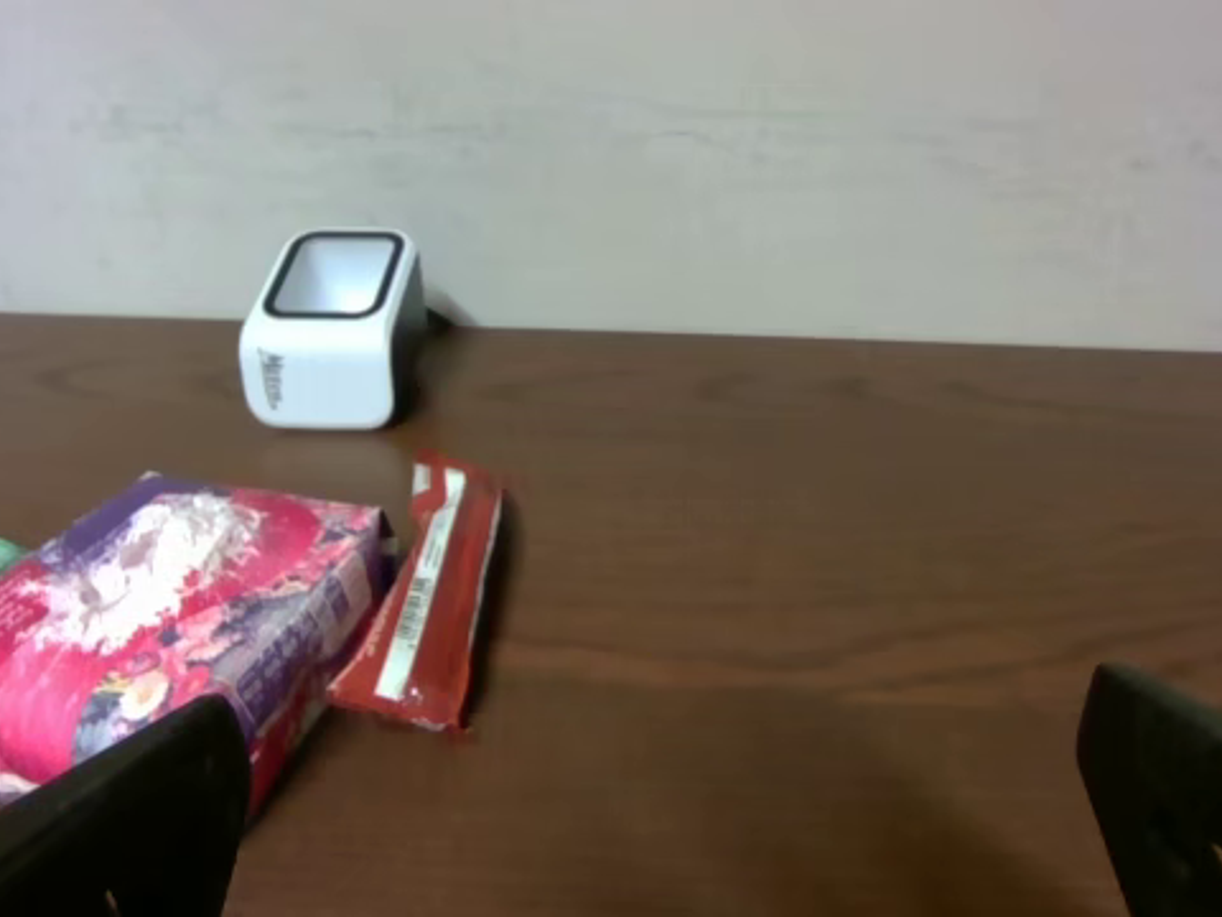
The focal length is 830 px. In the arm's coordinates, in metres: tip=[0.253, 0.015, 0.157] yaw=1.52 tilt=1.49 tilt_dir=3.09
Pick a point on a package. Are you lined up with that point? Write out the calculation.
Package: at (202, 589)
Going straight down, the gripper lands: below the picture
Offset right in the picture: about -0.152 m
Offset up in the picture: about 0.156 m
Picture right, in the arm's axes = (cos(yaw), sin(yaw)) = (cos(1.52), sin(1.52)) = (0.051, 0.999)
Picture up, in the arm's axes = (-sin(yaw), cos(yaw)) = (-0.999, 0.051)
Move = offset right * picture right + offset up * picture up = -0.152 * (0.051, 0.999) + 0.156 * (-0.999, 0.051) = (-0.164, -0.144) m
Goal = tip + move = (0.253, 0.015) + (-0.164, -0.144) = (0.089, -0.129) m
Distance to move = sqrt((-0.164)^2 + (-0.144)^2) = 0.218 m
Lined up (within 0.02 m)? 0.218 >= 0.02, so no
